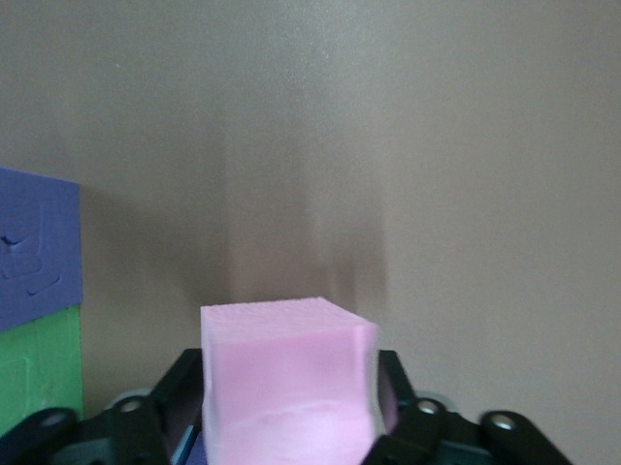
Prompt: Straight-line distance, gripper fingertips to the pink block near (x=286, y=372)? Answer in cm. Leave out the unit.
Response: 2.2

